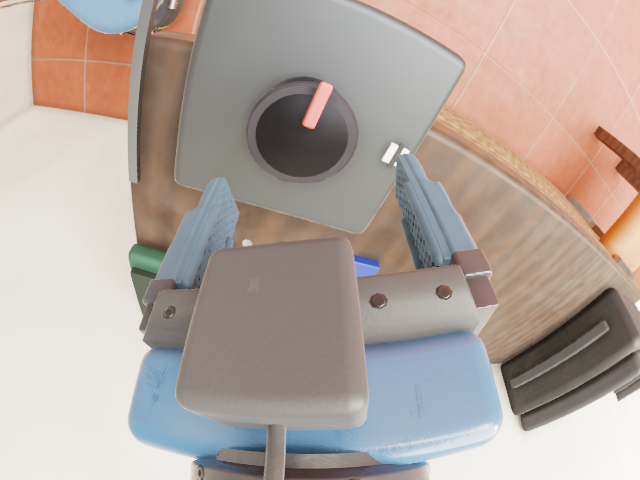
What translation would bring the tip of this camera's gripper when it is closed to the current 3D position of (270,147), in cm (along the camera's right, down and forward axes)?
(-2.7, -2.8, 1.7)

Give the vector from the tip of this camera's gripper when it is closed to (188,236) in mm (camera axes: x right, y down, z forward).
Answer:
(-53, 30, -41)

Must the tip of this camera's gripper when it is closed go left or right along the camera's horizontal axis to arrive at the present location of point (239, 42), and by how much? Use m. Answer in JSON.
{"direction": "left", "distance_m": 0.051}

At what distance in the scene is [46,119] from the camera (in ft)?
2.362

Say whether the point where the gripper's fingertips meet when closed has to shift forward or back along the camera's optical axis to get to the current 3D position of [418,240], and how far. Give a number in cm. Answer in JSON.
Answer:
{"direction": "back", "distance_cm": 3.6}

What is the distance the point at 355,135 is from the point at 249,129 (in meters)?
0.068

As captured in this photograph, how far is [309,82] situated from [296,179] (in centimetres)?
6.9

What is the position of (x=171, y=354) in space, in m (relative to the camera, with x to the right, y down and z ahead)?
(-0.040, 0.031, 0.064)

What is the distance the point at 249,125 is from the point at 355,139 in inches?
2.70

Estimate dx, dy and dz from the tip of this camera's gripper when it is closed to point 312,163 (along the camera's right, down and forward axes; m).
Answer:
(0.000, -0.019, 0.025)

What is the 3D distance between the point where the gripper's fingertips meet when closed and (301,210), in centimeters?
10.7

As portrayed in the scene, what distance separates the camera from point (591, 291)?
1.559 feet

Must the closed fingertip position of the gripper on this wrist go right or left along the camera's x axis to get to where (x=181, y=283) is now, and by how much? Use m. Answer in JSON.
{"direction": "left", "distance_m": 0.048}

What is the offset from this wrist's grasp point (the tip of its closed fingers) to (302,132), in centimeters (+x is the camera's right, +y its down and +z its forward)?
(-0.6, -3.5, 0.9)

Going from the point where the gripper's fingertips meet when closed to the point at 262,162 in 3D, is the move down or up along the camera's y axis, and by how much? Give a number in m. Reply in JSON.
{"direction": "up", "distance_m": 0.021}

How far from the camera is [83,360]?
361 mm

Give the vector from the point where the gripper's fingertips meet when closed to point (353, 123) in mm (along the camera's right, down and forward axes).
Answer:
(26, -41, 9)

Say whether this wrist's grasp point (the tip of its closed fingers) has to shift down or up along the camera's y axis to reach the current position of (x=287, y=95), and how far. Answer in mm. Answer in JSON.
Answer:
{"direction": "up", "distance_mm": 54}

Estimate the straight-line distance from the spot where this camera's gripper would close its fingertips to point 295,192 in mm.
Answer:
94

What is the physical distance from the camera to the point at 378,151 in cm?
21.8
